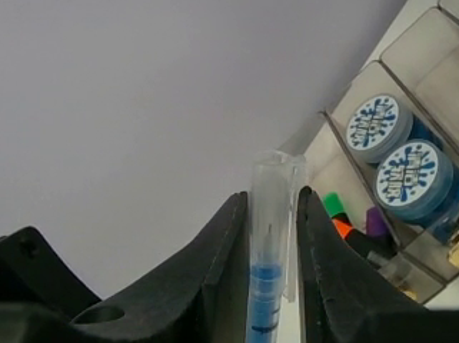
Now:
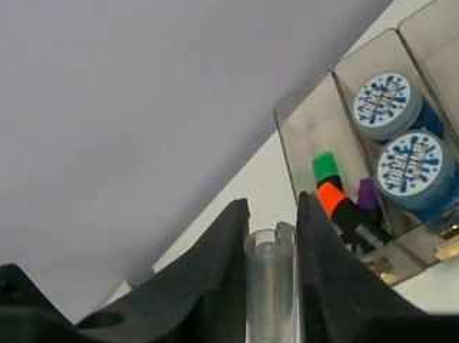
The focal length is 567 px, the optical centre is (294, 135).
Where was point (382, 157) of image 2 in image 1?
[379, 174]
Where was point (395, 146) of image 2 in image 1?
[390, 161]
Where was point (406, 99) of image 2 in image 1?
[395, 116]
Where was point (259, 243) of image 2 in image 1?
moved
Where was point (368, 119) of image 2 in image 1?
[361, 143]
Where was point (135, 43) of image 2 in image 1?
[128, 112]
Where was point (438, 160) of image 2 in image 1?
[434, 163]
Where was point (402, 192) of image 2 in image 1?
[403, 201]
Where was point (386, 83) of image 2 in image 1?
[375, 107]
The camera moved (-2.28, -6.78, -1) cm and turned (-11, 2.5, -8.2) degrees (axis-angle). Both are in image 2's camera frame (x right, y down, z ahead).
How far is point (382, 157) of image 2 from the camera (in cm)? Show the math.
Match in image 1: (379, 174)
Lens distortion: small
With the camera's turn undone = (379, 174) rotated by (11, -2.5, 8.2) degrees = (355, 75)
Shift in y = 75 - 157 = -82 px
Pixels from centre = 75 - 135 = -60 px
Depth = (focal length · move down - pixels from centre · move ahead) / shift = (567 · (-6.78) - (-60) · (-1)) / (-82) = (-3844.26 - 60) / (-82) = -3904.26 / (-82) = 47.6 cm
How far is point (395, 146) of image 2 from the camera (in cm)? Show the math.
Match in image 1: (390, 161)
Lens distortion: small
With the camera's turn undone = (390, 161) rotated by (11, -2.5, 8.2) degrees = (368, 64)
Shift in y = 64 - 146 = -82 px
Pixels from centre = 64 - 135 = -71 px
Depth = (focal length · move down - pixels from centre · move ahead) / shift = (567 · (-6.78) - (-71) · (-1)) / (-82) = (-3844.26 - 71) / (-82) = -3915.26 / (-82) = 47.7 cm
